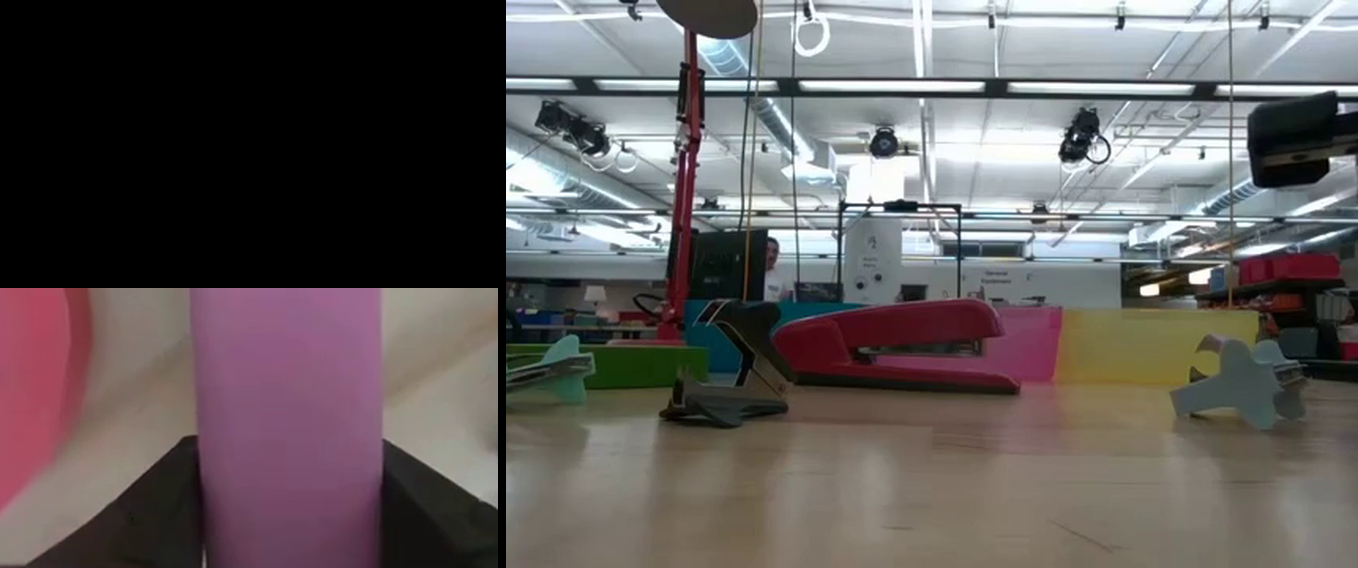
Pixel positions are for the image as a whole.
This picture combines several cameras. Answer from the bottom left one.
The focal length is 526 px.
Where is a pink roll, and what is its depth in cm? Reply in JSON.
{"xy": [278, 317], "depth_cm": 8.0}
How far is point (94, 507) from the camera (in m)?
0.154
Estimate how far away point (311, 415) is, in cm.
8.2
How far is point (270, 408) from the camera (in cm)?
8.1
